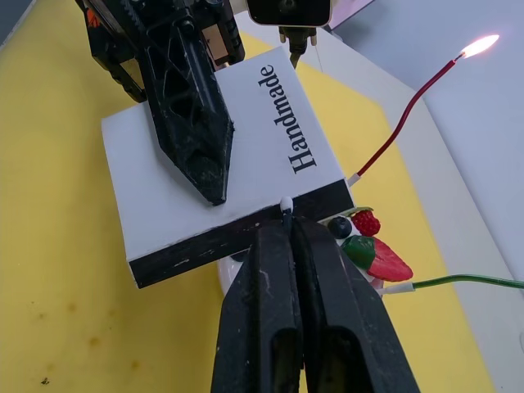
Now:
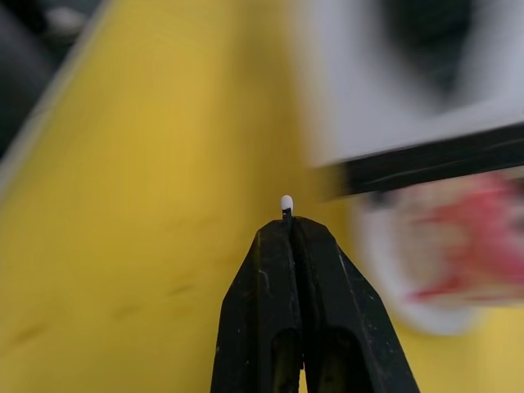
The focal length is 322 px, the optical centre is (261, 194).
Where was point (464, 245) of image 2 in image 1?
hidden
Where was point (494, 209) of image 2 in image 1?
hidden
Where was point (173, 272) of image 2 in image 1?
[21, 371]
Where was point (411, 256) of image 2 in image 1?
hidden
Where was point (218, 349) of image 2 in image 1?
on the gripper
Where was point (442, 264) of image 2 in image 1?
hidden
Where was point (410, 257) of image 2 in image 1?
hidden
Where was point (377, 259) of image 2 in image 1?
hidden
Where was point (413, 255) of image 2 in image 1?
hidden
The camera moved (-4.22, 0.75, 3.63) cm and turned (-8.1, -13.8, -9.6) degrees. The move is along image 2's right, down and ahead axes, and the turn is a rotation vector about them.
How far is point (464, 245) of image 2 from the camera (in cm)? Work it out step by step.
Match in image 1: hidden, so can't triangulate
Depth by eye ≈ 15.8 cm
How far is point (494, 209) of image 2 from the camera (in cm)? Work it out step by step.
Match in image 1: hidden, so can't triangulate
Depth by eye ≈ 14.8 cm
